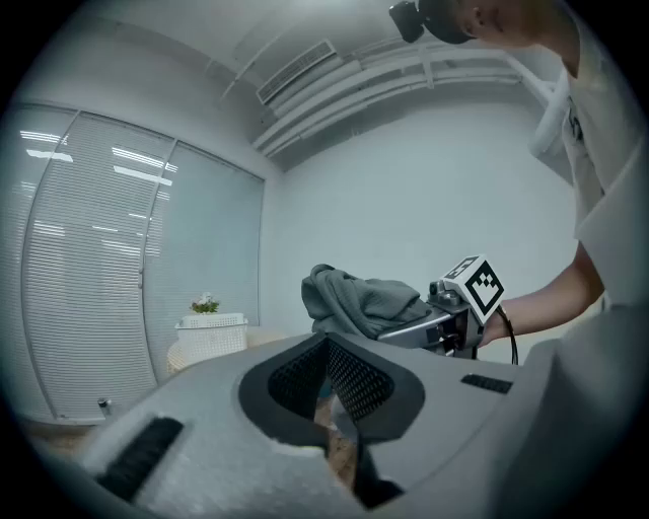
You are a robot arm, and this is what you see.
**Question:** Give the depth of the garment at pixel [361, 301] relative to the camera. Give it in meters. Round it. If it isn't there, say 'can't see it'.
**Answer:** around 0.2 meters

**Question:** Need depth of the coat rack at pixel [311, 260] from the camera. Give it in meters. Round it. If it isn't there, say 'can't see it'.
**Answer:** can't see it

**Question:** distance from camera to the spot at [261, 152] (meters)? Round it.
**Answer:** around 1.7 meters

